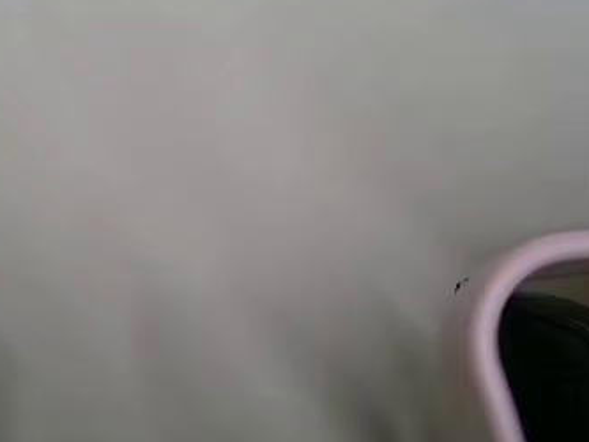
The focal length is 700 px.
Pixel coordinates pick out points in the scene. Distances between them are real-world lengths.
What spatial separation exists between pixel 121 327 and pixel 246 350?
2.4cm

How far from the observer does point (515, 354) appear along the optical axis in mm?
88

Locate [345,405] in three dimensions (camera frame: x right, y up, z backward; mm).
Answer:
(8, -31, -119)

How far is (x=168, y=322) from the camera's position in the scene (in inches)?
4.94

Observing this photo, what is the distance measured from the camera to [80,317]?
4.94 inches

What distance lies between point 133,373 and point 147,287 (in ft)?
0.05

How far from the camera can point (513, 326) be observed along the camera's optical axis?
8.7 centimetres

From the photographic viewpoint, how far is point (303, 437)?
118mm

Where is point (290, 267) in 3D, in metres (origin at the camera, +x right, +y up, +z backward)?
(-0.001, -0.009, -0.128)

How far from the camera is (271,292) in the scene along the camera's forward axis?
0.13 m

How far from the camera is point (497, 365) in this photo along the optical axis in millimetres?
79

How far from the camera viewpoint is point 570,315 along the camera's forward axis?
0.268ft

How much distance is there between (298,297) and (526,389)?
49 millimetres

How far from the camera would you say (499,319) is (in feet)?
0.29

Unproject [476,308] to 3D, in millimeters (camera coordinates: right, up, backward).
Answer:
(20, -10, -80)
